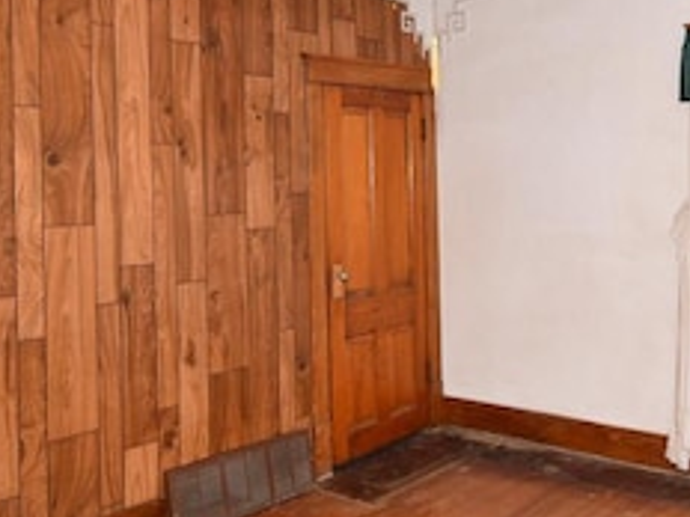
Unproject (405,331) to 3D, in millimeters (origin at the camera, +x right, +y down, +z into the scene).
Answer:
(417, 437, 4993)

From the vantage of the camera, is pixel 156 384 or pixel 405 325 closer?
pixel 156 384

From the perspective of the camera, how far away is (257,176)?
4108mm

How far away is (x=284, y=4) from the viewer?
4.18m

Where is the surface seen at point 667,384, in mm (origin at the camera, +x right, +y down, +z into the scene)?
(1749, 665, 4119)

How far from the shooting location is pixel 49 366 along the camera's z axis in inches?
136

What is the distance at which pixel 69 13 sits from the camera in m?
3.41

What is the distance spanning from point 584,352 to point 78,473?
268 cm

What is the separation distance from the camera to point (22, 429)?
3398 millimetres

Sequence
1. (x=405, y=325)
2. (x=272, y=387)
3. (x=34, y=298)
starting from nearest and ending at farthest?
1. (x=34, y=298)
2. (x=272, y=387)
3. (x=405, y=325)

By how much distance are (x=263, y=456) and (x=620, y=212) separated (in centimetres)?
230

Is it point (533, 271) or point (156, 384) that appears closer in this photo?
point (156, 384)

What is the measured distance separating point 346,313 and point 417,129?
1.30 m

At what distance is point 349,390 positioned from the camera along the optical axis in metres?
4.65

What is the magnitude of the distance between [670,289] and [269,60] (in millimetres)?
2460

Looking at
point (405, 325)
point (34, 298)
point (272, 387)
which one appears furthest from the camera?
point (405, 325)

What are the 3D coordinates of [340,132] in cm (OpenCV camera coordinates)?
(0, -76, 456)

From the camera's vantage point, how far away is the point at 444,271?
16.9 feet

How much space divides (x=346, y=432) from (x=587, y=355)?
4.75ft

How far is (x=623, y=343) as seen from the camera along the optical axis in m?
4.30

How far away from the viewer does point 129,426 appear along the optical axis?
3.70 meters

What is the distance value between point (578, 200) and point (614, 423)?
1.27 meters
